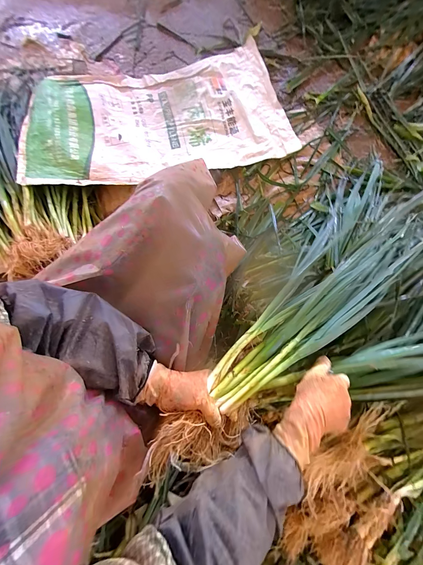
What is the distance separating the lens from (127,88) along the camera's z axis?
2.875ft

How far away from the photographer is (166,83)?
90.6 cm

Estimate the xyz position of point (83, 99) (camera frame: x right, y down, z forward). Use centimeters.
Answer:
(-44.8, -65.0, 79.8)

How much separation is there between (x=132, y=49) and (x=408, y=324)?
1.38 meters

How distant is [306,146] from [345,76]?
377 mm

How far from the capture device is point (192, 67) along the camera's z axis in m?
0.88

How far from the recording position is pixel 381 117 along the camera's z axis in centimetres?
80.4

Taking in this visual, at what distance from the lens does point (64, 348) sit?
32.2cm

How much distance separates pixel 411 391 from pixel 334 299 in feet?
0.64

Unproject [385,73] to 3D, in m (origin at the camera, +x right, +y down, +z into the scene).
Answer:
(0.700, -0.839, 0.834)

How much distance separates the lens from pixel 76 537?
0.668 feet

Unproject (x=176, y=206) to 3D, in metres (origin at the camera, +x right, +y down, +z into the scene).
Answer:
(-0.054, -0.125, 0.367)

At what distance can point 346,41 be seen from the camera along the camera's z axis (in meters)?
0.84

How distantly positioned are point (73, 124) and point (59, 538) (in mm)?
993

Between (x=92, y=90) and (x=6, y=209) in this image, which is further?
(x=92, y=90)

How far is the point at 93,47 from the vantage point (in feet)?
3.34

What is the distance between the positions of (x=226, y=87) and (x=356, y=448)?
1130 mm

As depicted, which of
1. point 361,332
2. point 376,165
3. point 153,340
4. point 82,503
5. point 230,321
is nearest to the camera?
point 82,503

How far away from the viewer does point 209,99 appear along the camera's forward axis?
83.1cm

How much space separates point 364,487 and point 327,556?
13.6 cm

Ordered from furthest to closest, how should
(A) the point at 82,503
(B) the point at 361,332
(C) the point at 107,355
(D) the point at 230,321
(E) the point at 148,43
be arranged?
(E) the point at 148,43 → (D) the point at 230,321 → (B) the point at 361,332 → (C) the point at 107,355 → (A) the point at 82,503

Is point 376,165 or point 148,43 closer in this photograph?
point 376,165

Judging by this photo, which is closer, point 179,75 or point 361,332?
point 361,332
